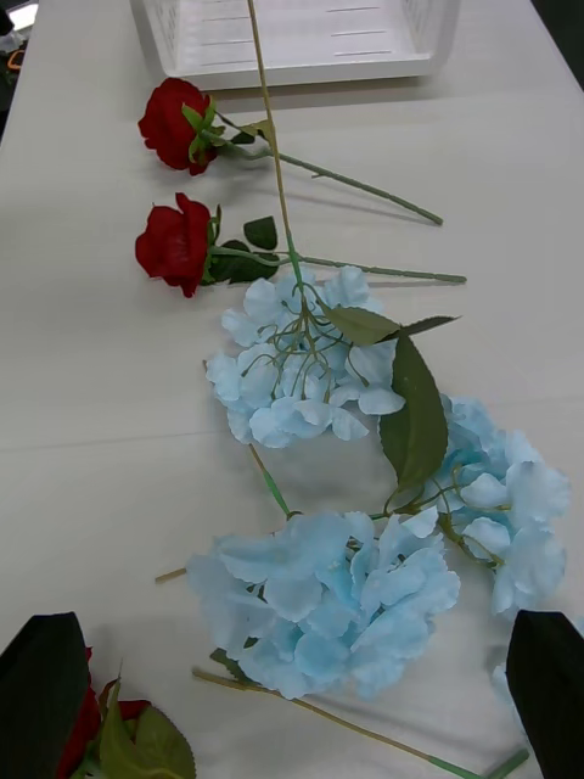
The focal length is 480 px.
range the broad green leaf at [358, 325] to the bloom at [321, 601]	19.2 cm.
